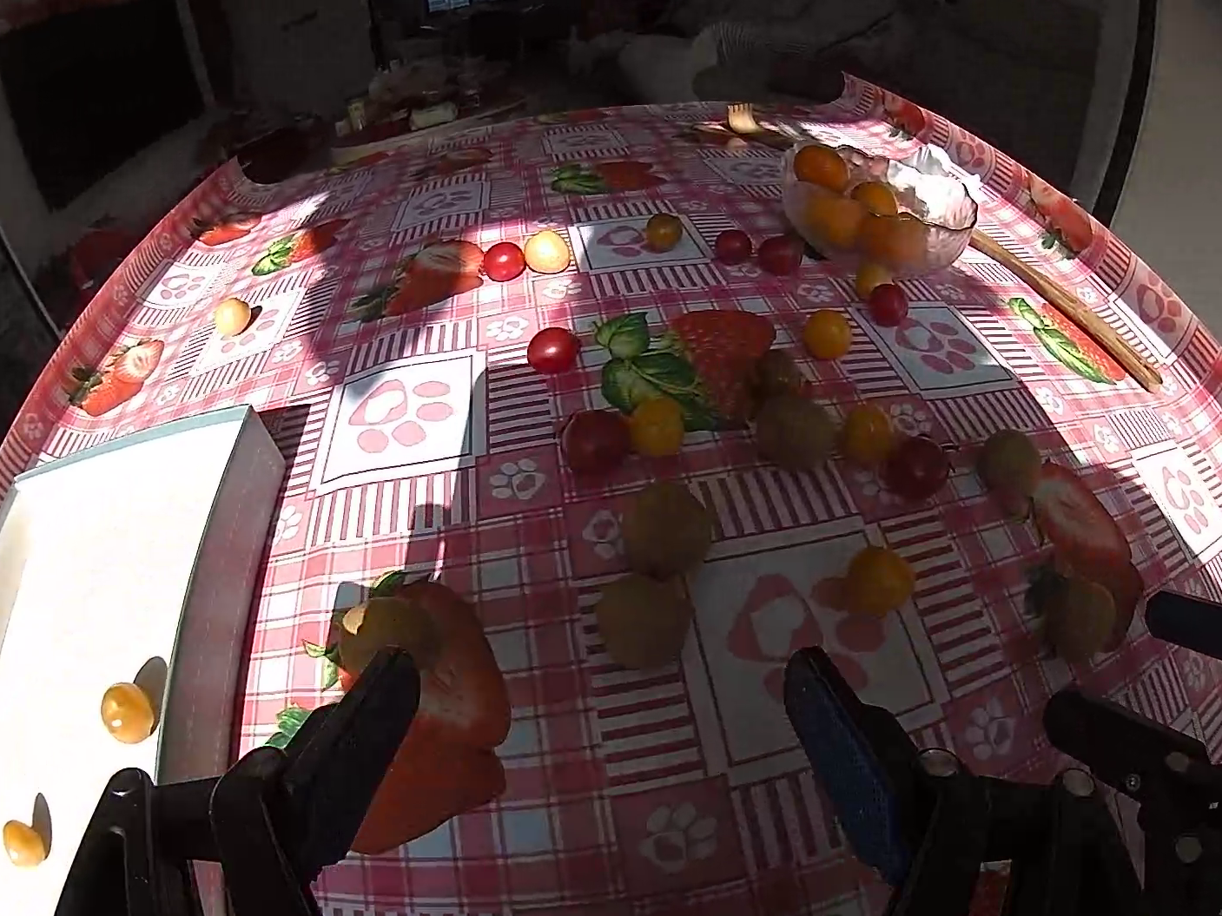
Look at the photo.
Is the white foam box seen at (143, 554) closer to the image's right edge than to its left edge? No
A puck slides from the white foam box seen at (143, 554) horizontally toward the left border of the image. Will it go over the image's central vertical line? No
